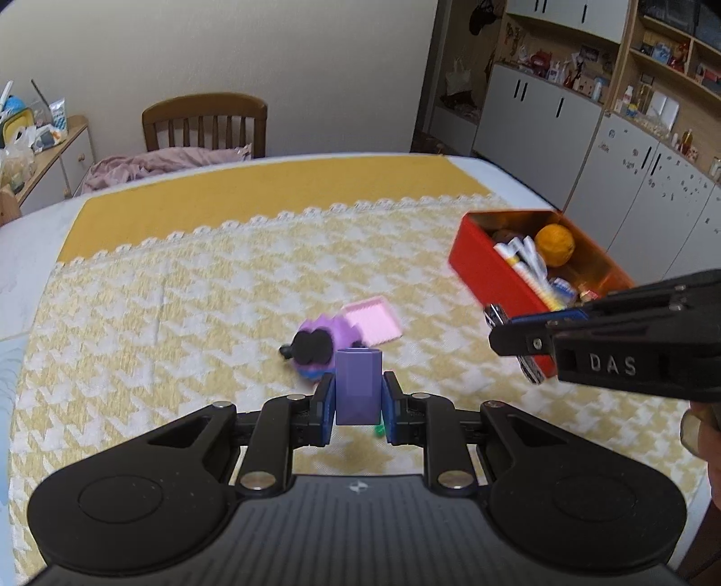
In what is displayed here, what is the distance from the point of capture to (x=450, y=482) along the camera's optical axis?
2.33 inches

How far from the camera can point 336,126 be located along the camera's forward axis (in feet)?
3.900

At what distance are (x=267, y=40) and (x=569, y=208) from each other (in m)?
1.994

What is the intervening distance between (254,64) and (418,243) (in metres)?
0.968

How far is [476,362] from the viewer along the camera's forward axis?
0.284 metres

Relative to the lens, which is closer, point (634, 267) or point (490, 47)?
point (634, 267)

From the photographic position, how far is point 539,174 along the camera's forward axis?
2005mm

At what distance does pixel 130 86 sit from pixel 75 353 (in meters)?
1.012

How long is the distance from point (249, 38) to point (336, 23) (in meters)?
0.308

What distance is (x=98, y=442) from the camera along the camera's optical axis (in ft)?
0.597

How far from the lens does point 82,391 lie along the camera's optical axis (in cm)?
20.7

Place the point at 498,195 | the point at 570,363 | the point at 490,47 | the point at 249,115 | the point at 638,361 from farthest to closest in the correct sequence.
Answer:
the point at 490,47 > the point at 249,115 > the point at 498,195 > the point at 570,363 > the point at 638,361

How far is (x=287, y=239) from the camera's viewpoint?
14.75 inches

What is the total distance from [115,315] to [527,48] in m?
3.047

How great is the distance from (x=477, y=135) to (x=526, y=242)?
258.2 centimetres

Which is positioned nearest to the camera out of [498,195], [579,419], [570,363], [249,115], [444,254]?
[570,363]

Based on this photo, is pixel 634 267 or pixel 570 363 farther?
pixel 634 267

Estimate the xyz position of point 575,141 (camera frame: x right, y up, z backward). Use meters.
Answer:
(1.390, 1.012, -1.644)

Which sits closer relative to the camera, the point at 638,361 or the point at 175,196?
the point at 638,361

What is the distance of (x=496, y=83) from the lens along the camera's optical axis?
204.1 centimetres

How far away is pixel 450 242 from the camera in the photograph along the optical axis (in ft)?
1.347

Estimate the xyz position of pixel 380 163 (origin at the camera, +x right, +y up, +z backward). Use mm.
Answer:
(39, 238, -556)

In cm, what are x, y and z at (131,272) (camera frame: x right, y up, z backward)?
(-24.7, 3.1, -30.9)
